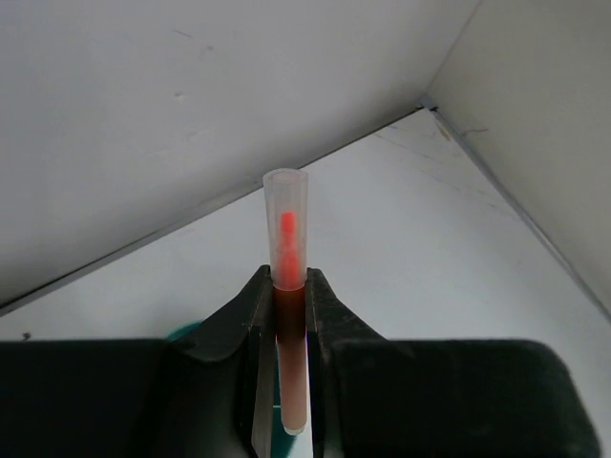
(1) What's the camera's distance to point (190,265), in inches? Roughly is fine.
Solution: 18
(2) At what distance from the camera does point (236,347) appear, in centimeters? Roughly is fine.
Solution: 7
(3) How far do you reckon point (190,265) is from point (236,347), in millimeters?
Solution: 400
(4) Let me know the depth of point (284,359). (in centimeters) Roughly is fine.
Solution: 14
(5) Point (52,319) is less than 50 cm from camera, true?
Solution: Yep
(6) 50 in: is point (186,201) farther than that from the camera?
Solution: Nope
